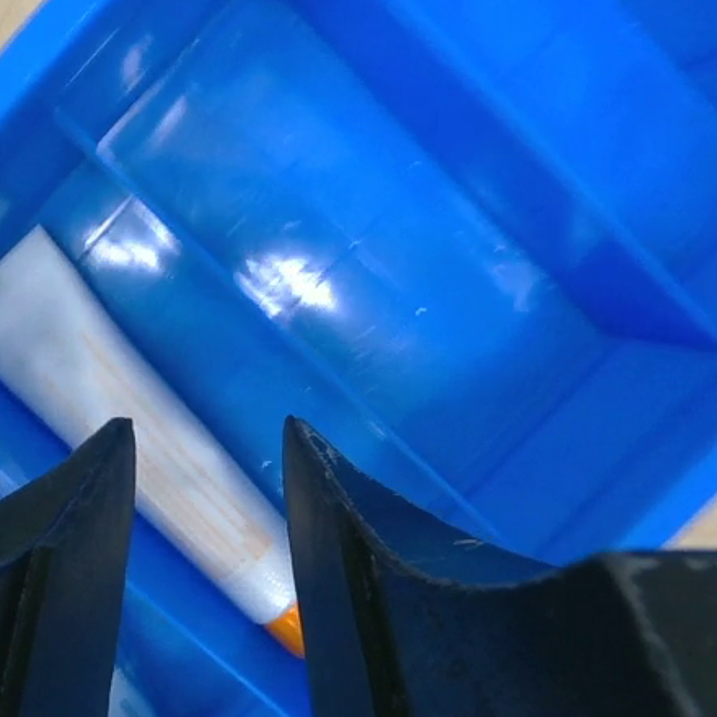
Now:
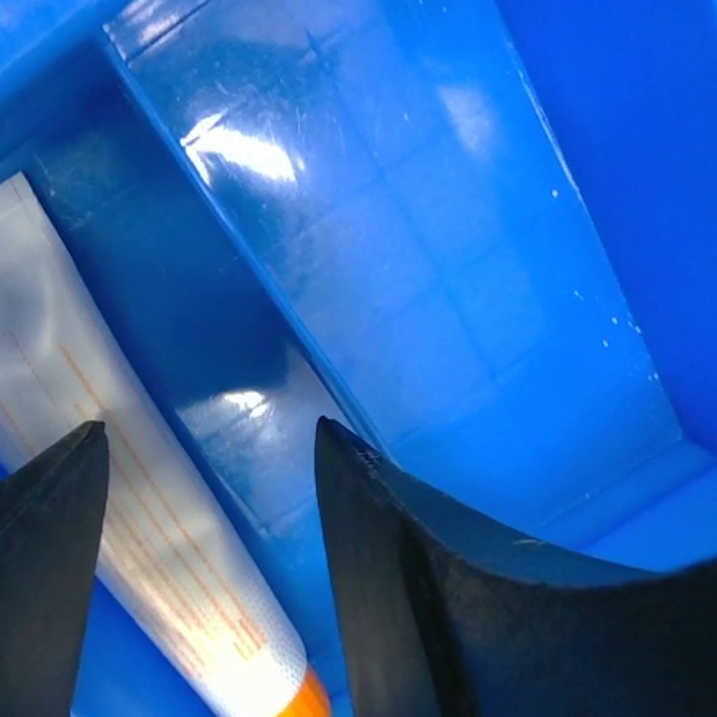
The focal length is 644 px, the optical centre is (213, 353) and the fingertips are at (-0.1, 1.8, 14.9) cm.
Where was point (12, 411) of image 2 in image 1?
[63, 395]
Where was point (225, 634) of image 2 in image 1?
[237, 538]
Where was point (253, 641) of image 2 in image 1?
[261, 542]
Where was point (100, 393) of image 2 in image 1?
[122, 377]
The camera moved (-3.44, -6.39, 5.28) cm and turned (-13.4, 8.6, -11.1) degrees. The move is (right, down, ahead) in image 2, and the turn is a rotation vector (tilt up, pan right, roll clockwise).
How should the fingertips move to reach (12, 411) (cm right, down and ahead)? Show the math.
In image 1: (63, 395)
Lens distortion: small
Corrected for the turn = (63, 395) rotated by (13.4, -8.6, 11.1) degrees = (-38, 200)
Disparity in y = 200 - 411 = -211 px
Pixels from centre = 200 - 353 = -153 px
Depth = (focal length * move down - pixels from centre * move ahead) / disparity = (644 * (-6.39) - (-153) * 5.28) / (-211) = (-4115.16 - (-807.84)) / (-211) = -3307.32 / (-211) = 15.7 cm
Right of the camera = (x - centre x) * depth / focal length = (12 - 213) * 15.7 / 644 = -4.9 cm
Down from the camera = (y - centre y) * depth / focal length = (411 - 353) * 15.7 / 644 = 1.4 cm
From the fingertips = (right, down, depth) - fingertips = (-4.9, 1.4, 15.7) - (-0.1, 1.8, 14.9) = (-4.8, -0.4, 0.8) cm
Between the fingers? maybe
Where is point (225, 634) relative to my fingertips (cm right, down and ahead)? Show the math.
In image 1: (237, 538)
Lens distortion: small
Corrected for the turn = (237, 538) rotated by (13.4, -8.6, 11.1) degrees = (120, 376)
Disparity in y = 376 - 634 = -258 px
Pixels from centre = 376 - 353 = 23 px
Depth = (focal length * move down - pixels from centre * move ahead) / disparity = (644 * (-6.39) - 23 * 5.28) / (-258) = (-4115.16 - 121.44) / (-258) = -4236.6 / (-258) = 16.4 cm
Right of the camera = (x - centre x) * depth / focal length = (225 - 213) * 16.4 / 644 = 0.3 cm
Down from the camera = (y - centre y) * depth / focal length = (634 - 353) * 16.4 / 644 = 7.2 cm
From the fingertips = (right, down, depth) - fingertips = (0.3, 7.2, 16.4) - (-0.1, 1.8, 14.9) = (0.4, 5.4, 1.5) cm
Between the fingers? no
